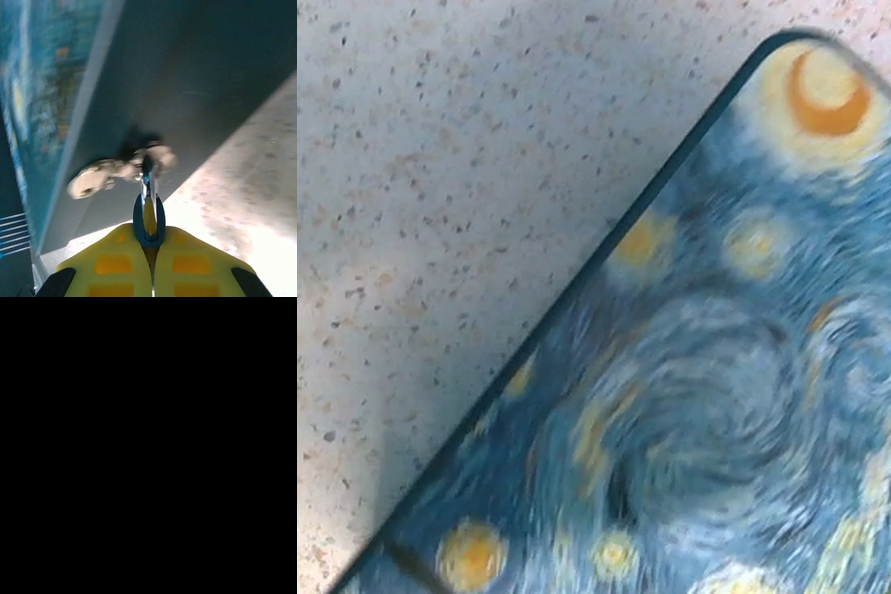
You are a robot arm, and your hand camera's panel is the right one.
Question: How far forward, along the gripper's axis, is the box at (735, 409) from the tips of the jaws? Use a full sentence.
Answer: To be level with the box at (735, 409), the gripper must still advance 1.6 inches.

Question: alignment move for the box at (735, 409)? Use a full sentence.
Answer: Before approaching the box at (735, 409), the arm must first move 1.2 inches right and 0.1 inches up.

